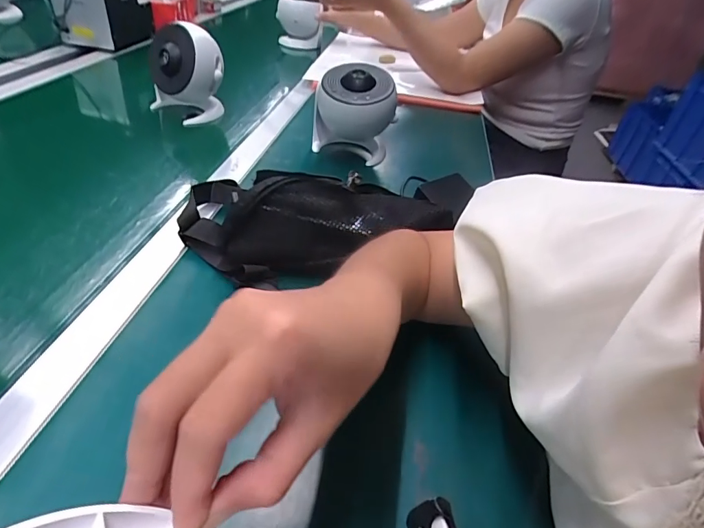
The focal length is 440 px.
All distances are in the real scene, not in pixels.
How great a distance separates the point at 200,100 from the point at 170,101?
0.057m

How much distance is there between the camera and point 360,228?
0.426 metres

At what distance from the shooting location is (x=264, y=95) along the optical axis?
3.014ft

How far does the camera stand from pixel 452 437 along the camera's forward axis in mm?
320

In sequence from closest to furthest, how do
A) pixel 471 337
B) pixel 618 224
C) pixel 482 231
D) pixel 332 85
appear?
pixel 618 224 → pixel 482 231 → pixel 471 337 → pixel 332 85

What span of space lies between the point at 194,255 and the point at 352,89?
0.327 metres

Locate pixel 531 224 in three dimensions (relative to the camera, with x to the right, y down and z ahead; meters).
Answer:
(0.110, -0.024, 0.269)

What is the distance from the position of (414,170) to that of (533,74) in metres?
0.414

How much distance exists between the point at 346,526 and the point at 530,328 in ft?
0.541

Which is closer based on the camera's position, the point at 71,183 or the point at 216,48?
the point at 216,48

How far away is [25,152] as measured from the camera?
1051mm

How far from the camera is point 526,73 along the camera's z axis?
3.077 ft

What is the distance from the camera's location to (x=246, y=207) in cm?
41.5

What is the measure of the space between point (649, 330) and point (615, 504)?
0.088m

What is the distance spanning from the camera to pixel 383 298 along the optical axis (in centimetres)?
21.5

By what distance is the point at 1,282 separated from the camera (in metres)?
0.386

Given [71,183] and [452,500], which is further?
[71,183]

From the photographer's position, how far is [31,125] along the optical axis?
1.018m

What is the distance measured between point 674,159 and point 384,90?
1650mm

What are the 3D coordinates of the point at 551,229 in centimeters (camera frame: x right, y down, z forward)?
(11.7, -2.0, 25.9)

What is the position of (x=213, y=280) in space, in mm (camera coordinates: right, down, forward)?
(-135, 16, 422)

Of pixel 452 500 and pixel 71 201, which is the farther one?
pixel 71 201

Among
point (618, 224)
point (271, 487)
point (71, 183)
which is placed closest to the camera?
point (271, 487)
